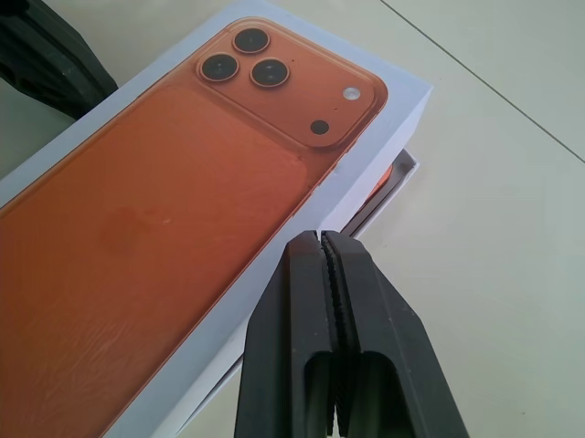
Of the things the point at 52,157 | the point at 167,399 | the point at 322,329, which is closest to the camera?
the point at 322,329

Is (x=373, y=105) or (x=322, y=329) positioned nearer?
(x=322, y=329)

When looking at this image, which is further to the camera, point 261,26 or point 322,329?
point 261,26

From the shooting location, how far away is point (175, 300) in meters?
0.099

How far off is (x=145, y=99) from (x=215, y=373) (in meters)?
0.095

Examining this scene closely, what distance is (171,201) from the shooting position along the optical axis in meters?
0.111

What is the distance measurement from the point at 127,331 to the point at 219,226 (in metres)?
0.038

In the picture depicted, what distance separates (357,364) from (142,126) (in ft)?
0.339

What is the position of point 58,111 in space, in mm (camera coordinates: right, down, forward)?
(-112, -53, 175)

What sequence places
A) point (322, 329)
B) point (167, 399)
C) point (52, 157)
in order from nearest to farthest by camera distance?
1. point (322, 329)
2. point (167, 399)
3. point (52, 157)

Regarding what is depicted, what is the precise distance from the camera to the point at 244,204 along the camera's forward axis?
11.2 cm

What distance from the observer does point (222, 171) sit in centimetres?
11.6

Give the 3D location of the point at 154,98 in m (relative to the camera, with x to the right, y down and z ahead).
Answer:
(-0.048, -0.043, 0.128)

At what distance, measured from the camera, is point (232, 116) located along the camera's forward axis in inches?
4.93

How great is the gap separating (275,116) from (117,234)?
64 millimetres

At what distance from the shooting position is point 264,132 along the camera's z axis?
123mm

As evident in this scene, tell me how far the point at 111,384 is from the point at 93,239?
0.132 ft

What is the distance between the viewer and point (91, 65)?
15.1 centimetres

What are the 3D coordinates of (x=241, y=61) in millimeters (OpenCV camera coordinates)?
(-17, -60, 136)

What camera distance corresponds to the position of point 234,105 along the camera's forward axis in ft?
0.418

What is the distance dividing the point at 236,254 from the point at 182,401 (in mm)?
41

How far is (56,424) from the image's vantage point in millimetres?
84

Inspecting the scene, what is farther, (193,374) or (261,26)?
(261,26)
